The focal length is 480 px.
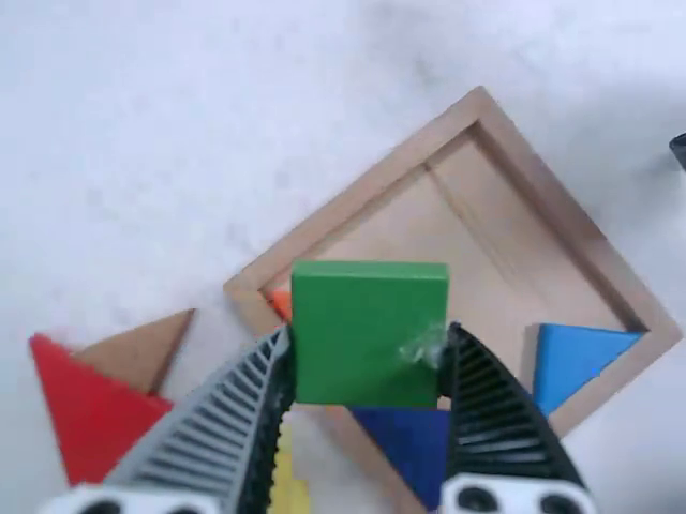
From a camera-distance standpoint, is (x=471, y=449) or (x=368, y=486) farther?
(x=368, y=486)

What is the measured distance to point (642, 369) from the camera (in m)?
0.176

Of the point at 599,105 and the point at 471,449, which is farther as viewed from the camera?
the point at 599,105

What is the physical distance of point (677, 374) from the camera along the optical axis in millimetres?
181

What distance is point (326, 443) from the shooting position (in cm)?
18.5

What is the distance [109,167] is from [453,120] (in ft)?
0.454

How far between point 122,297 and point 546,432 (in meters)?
0.163

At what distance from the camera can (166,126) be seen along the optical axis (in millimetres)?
196

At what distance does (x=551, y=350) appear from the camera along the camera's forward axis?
0.178m

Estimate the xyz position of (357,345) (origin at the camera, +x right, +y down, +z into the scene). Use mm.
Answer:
(4, 22, 121)

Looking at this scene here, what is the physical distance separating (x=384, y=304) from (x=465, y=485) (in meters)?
0.051

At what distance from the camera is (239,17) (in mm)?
197

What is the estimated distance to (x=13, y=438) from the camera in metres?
0.193

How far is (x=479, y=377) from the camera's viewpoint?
0.340 feet

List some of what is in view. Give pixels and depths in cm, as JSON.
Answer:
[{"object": "red triangle", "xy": [80, 412], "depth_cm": 18.1}, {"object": "wood-coloured triangle", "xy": [140, 348], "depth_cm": 18.4}, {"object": "green square", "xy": [369, 332], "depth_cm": 12.0}]

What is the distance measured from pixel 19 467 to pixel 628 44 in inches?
11.49

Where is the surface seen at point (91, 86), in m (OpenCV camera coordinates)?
(-0.103, -0.071, 0.200)
